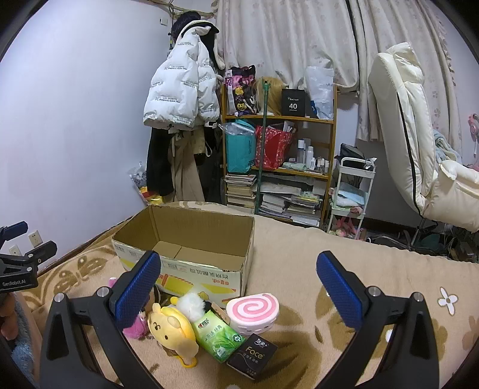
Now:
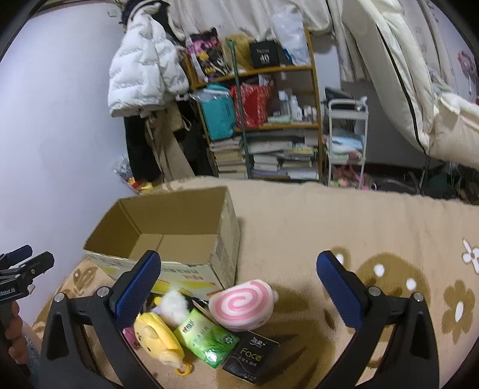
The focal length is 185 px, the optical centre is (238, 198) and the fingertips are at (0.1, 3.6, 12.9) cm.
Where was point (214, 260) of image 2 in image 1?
[243, 270]
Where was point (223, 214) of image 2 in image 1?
[251, 238]
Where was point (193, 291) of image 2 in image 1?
[210, 296]
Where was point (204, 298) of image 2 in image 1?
[218, 303]
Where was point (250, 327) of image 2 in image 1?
[256, 330]
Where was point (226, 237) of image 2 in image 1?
[249, 257]
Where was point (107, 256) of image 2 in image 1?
[139, 250]
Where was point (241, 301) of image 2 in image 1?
[254, 307]
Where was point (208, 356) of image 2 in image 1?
[218, 350]
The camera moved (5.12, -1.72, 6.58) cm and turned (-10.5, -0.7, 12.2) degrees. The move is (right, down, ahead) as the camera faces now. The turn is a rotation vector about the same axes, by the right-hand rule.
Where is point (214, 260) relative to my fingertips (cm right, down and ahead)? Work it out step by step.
In image 1: (243, 270)
Lens distortion: small
With the camera's turn undone = (243, 270) rotated by (10.5, 0.7, -12.2) degrees = (256, 231)
Shift in x = 256 - 214 = 42 px
Pixels from centre = 256 - 238 = 18 px
Depth = (focal length × move right - pixels from centre × move ahead) / shift = (185 × 5.12 - 18 × 6.58) / 42 = (947.2 - 118.44) / 42 = 828.76 / 42 = 19.7 cm
Right of the camera ≈ -2.7 cm
Down from the camera ≈ 6.9 cm
Offset = (right, down, depth) - fingertips = (-2.7, 6.9, 19.7) - (0.1, 3.6, 12.9) = (-2.8, 3.3, 6.8) cm
Would closing now pinch that exact spot? no
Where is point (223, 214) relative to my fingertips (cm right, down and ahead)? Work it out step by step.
In image 1: (251, 238)
Lens distortion: small
With the camera's turn undone = (251, 238) rotated by (10.5, 0.7, -12.2) degrees = (257, 200)
Shift in x = 257 - 223 = 34 px
Pixels from centre = 257 - 238 = 19 px
Depth = (focal length × move right - pixels from centre × move ahead) / shift = (185 × 5.12 - 19 × 6.58) / 34 = (947.2 - 125.02) / 34 = 822.18 / 34 = 24.2 cm
Right of the camera = (x - centre x) × depth / focal length = (223 - 238) × 24.2 / 185 = -2.0 cm
Down from the camera = (y - centre y) × depth / focal length = (214 - 198) × 24.2 / 185 = 2.1 cm
Offset = (right, down, depth) - fingertips = (-2.0, 2.1, 24.2) - (0.1, 3.6, 12.9) = (-2.1, -1.5, 11.3) cm
Would closing now pinch that exact spot? no
